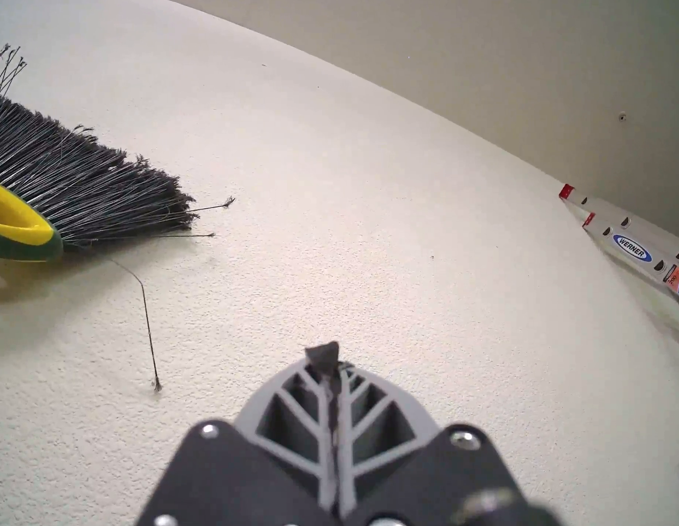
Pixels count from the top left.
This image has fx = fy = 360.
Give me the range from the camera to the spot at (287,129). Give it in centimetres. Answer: 79.9 cm
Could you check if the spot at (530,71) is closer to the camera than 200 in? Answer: yes
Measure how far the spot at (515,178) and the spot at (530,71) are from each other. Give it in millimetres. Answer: 704 mm
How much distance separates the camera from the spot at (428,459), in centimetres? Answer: 7.2 cm
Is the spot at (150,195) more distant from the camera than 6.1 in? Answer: yes
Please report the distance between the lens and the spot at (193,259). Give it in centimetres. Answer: 37.9 cm
